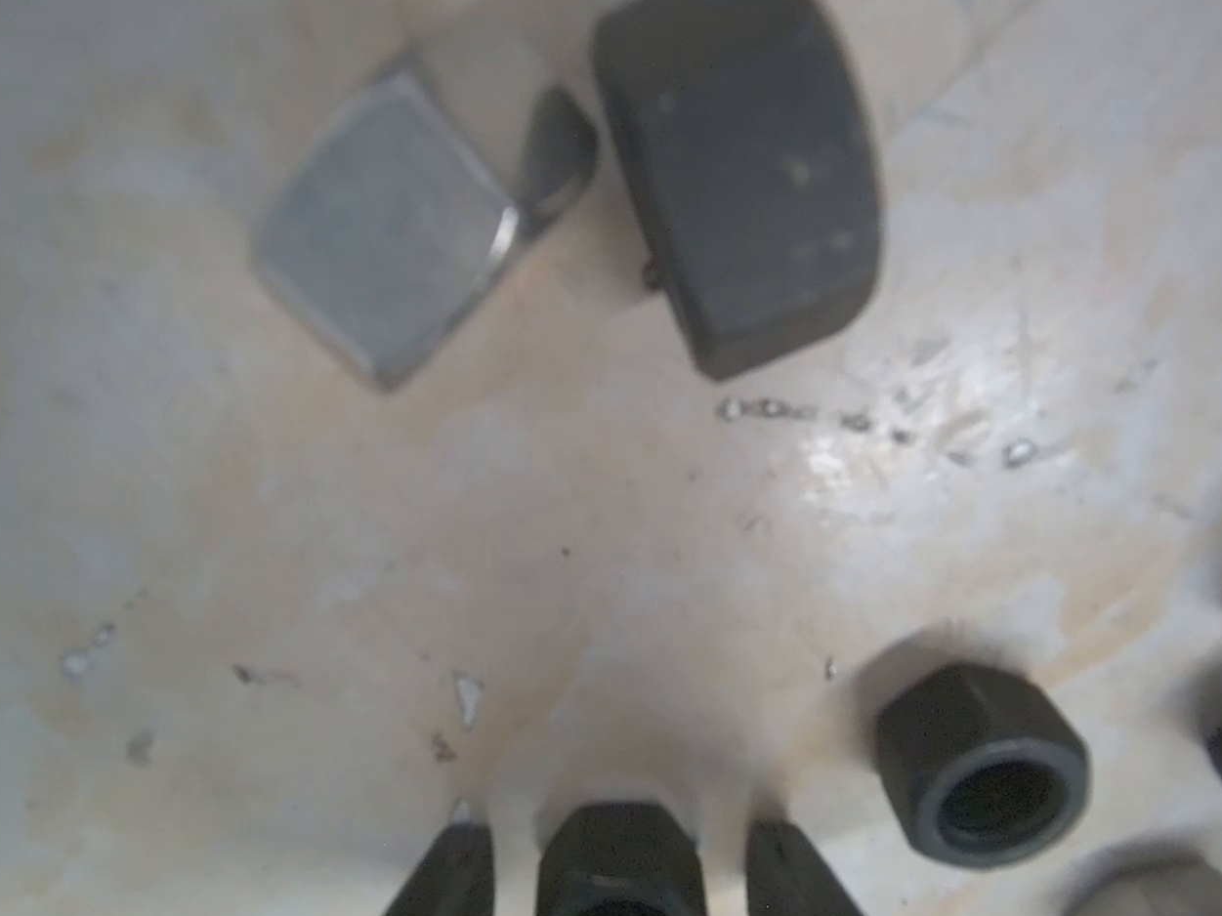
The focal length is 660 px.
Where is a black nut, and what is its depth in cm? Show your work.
Position in the image: (621, 913)
Edges: (537, 894), (703, 894)
Span in the image = 703 - 537 = 166 px
Physical span ≈ 2.1 cm
Depth = focal length · physical span / span in the image = 660 · 2.1 / 166 = 8.3 cm
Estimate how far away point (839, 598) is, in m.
0.074
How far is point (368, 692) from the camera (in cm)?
7.8
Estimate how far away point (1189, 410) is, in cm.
6.6
